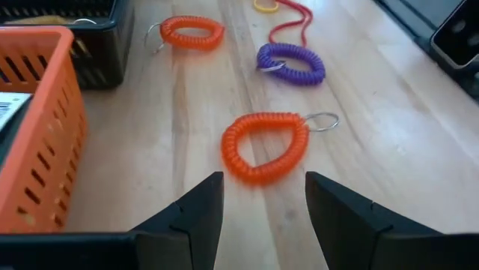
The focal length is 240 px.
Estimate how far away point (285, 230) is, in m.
0.121
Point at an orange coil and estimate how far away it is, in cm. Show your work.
Location: (205, 43)
Edge pixels: (160, 28), (222, 36)
Size in the image = √((222 − 160)² + (36 − 28)²) = 63 px
Physical size ≈ 5.0 cm
Distance from the camera = focal length × physical size / size in the image = 240 × 5.0 / 63 = 19.0 cm
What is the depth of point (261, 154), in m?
0.146
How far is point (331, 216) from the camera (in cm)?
8.2
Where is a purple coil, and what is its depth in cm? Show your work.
Location: (301, 78)
Edge pixels: (259, 48), (324, 76)
Size in the image = √((324 − 259)² + (76 − 48)²) = 71 px
Physical size ≈ 5.6 cm
Distance from the camera = focal length × physical size / size in the image = 240 × 5.6 / 71 = 18.9 cm
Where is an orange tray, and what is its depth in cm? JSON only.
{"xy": [40, 164], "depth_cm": 8.7}
